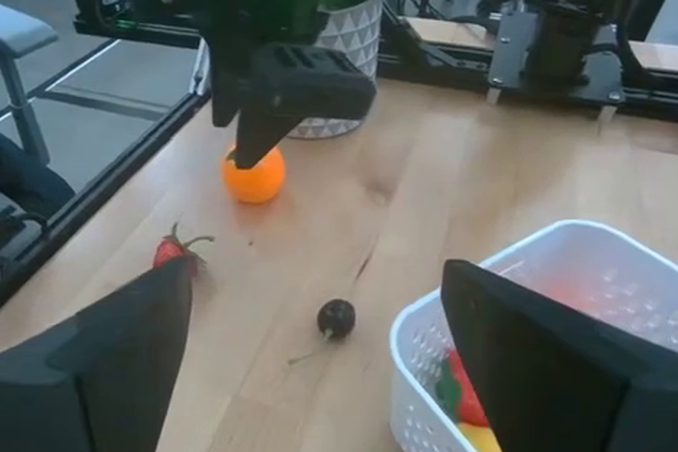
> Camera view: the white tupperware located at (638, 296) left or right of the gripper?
right
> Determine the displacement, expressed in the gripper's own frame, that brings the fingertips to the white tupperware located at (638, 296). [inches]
right: 7.1, then down: 2.8, then forward: 4.5
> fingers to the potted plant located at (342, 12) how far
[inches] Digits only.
13.3
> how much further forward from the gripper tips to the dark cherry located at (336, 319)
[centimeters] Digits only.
15.5
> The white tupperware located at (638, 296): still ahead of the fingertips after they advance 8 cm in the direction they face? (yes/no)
Yes.
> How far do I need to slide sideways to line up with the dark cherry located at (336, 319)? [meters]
right: 0.028
